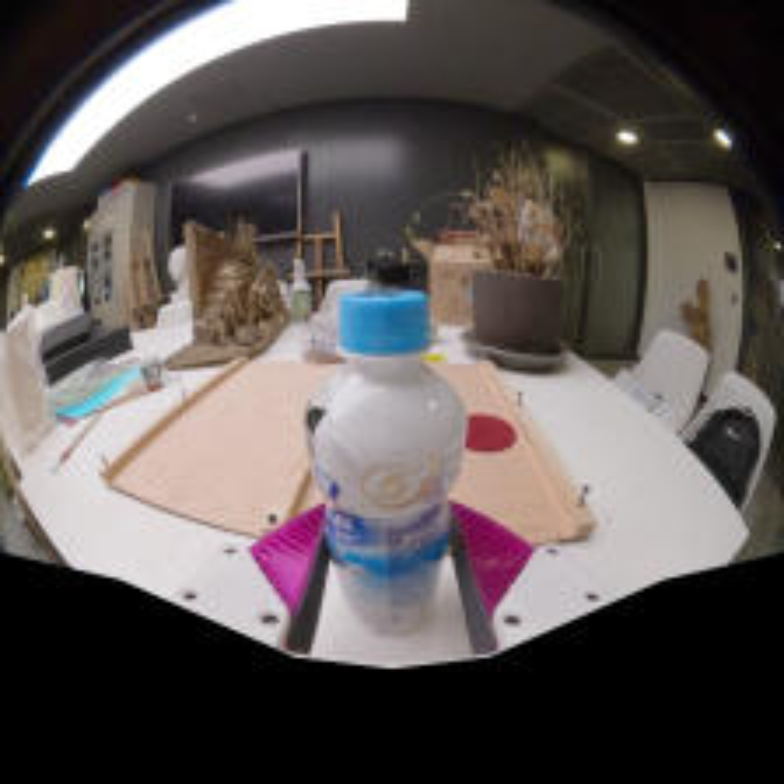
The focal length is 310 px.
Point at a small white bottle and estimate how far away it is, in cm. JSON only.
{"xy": [386, 435], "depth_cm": 8.6}
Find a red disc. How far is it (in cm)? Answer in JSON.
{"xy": [484, 435], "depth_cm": 38.5}
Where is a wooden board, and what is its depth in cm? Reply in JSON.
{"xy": [232, 456], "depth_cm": 33.6}
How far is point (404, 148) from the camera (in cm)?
207.7
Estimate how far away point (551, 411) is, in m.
0.456
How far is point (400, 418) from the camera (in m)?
0.087
